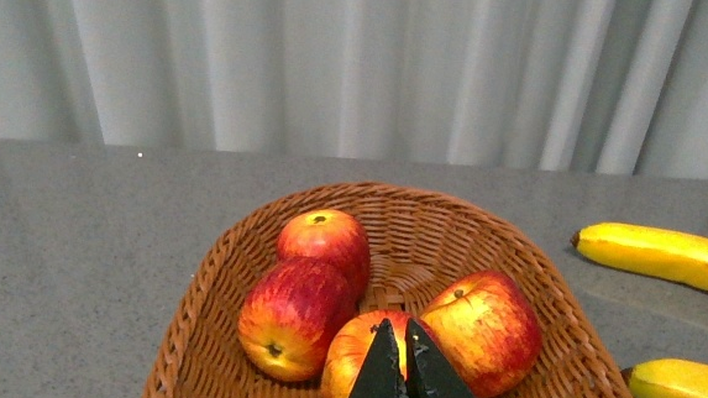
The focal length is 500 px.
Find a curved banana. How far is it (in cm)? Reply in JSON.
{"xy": [699, 262], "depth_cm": 41.3}
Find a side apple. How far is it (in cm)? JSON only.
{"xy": [332, 235], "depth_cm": 33.6}
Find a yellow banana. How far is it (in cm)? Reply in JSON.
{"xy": [695, 394], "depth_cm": 29.5}
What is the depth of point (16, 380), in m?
0.318
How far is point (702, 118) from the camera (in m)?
0.593
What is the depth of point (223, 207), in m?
0.520
